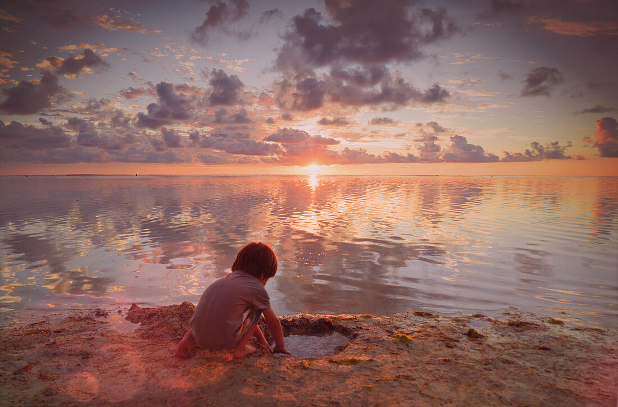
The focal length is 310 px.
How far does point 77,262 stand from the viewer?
8.93m

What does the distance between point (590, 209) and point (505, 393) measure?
78.0 feet

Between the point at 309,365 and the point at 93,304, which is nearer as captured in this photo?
the point at 309,365

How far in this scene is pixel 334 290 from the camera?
23.1 feet

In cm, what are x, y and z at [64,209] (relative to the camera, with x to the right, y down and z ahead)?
(-1580, 40, 2028)

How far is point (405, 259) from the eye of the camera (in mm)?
9289

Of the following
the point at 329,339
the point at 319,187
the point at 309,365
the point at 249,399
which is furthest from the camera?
the point at 319,187

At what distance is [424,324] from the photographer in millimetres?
5062

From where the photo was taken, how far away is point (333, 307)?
6172mm

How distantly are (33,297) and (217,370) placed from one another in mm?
5421

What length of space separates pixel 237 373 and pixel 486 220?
15.7m

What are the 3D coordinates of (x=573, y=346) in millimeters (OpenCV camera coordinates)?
(3571, 1936, 4242)

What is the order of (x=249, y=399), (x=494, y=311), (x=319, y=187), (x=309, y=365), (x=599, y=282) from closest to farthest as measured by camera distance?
(x=249, y=399), (x=309, y=365), (x=494, y=311), (x=599, y=282), (x=319, y=187)

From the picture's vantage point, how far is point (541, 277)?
25.6 ft

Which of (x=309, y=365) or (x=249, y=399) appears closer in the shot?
(x=249, y=399)

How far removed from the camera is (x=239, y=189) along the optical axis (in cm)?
4341

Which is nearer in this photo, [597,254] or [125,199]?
[597,254]

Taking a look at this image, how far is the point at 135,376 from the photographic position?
3.44 m

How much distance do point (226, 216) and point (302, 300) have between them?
12.0m

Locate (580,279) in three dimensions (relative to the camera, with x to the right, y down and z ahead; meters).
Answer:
(6.55, 1.85, 7.59)

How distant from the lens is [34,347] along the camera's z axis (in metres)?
4.09

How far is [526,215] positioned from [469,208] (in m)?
3.62

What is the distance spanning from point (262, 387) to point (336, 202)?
879 inches
